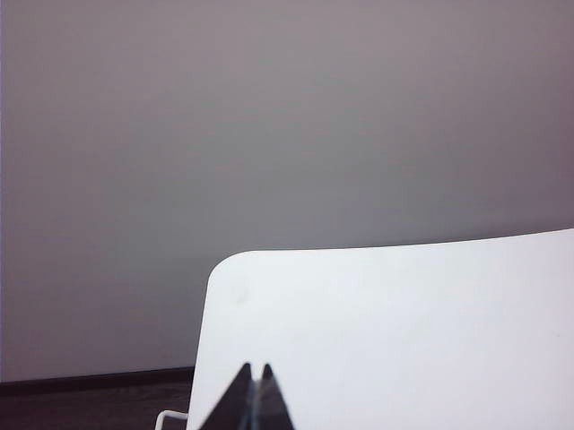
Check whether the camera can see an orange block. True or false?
false

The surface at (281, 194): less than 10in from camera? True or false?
false

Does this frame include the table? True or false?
true

